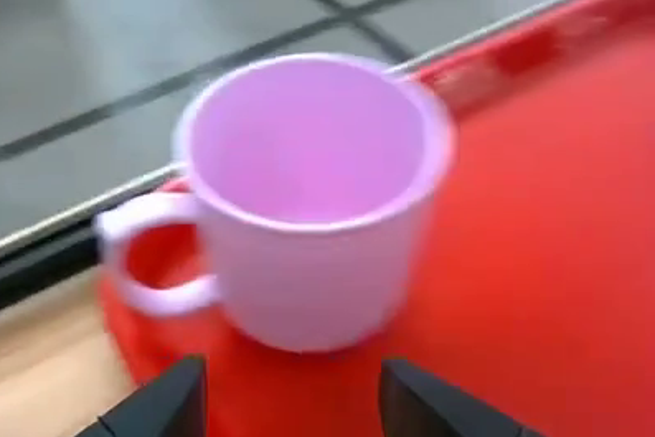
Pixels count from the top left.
In tool terms, how much left/right and up/down until the tool tip points at the pale pink plastic mug at [317, 137]?
(1) right: 0.016 metres; down: 0.040 metres (2) right: 0.016 metres; up: 0.040 metres
-> 2
The tray at [591, 310], left of the hand or right of it?
(1) left (2) right
-> 2
Robot, how far forward along the gripper's axis is the tray at [591, 310] from your fingertips?
(1) 0.124 metres (2) 0.058 metres
-> 1
Need depth of the pale pink plastic mug at [317, 137] from the camera.
(1) 0.120 metres (2) 0.037 metres (3) 0.216 metres (4) 0.066 metres
-> 3
